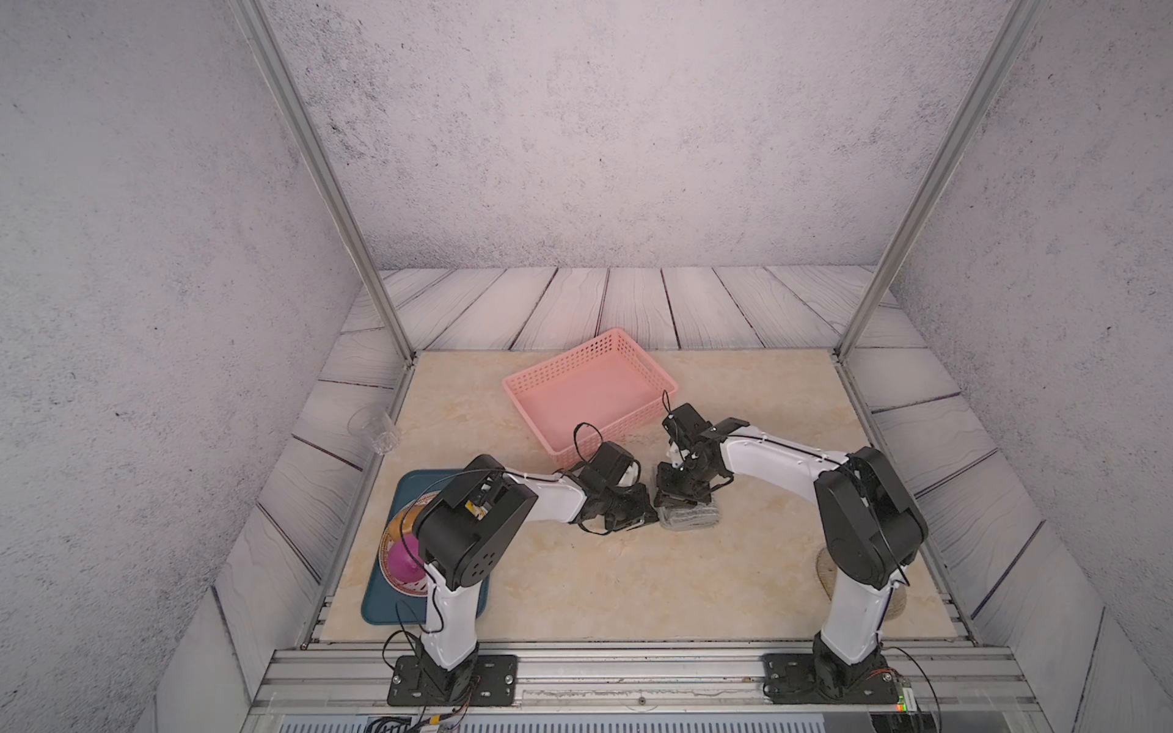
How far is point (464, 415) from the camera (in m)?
1.112
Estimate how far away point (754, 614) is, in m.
0.816
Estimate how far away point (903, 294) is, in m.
1.038
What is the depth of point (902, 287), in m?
1.041
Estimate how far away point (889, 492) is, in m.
0.515
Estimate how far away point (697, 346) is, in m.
1.263
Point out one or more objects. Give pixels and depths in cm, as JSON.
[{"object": "clear plastic cup", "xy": [372, 424], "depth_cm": 104.7}, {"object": "front aluminium rail", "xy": [936, 677], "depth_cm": 75.5}]
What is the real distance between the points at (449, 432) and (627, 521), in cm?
48.6
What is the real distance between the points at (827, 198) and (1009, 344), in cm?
42.6
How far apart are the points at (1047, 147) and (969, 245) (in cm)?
18.1
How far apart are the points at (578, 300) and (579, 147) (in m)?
0.362
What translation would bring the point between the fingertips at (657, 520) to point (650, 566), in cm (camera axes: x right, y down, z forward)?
-1.9, 7.2, -5.2
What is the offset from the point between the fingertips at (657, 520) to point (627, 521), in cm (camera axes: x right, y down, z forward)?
-6.4, -2.0, -7.6
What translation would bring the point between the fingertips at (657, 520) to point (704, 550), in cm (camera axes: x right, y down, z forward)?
8.7, 4.9, -3.1
